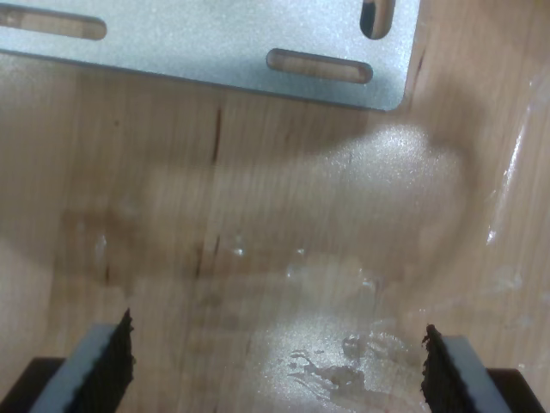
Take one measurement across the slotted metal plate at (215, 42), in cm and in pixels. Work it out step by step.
True span ≈ 10.7 cm
Edges: (36, 54), (410, 54)
Apparent span = 410 - 36 = 374 px
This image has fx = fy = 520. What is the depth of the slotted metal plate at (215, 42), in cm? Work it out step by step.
Distance from the camera = focal length · true span / apparent span = 520 · 10.7 / 374 = 14.9 cm
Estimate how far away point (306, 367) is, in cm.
17.5
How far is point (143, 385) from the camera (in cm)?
17.2
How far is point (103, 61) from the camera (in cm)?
15.0
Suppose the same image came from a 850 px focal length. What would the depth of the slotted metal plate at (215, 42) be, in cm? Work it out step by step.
Distance from the camera = focal length · true span / apparent span = 850 · 10.7 / 374 = 24.3 cm
